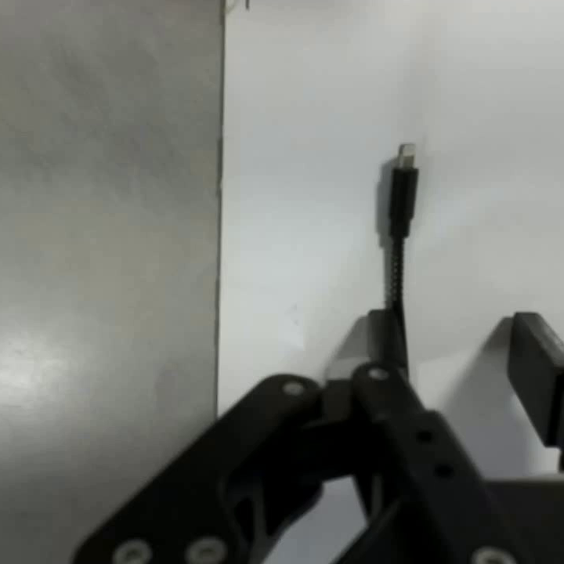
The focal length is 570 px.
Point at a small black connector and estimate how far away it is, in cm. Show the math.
Pixel: (403, 175)
Edges: (399, 239), (407, 143)
Size in the image = sqrt((407 - 399)**2 + (239 - 143)**2) = 96 px
True size ~ 2.7 cm
Distance = focal length * true size / size in the image = 570 * 2.7 / 96 = 16.0 cm
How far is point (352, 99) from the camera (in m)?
0.17
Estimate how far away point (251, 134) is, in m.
0.17
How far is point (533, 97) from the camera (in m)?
0.16
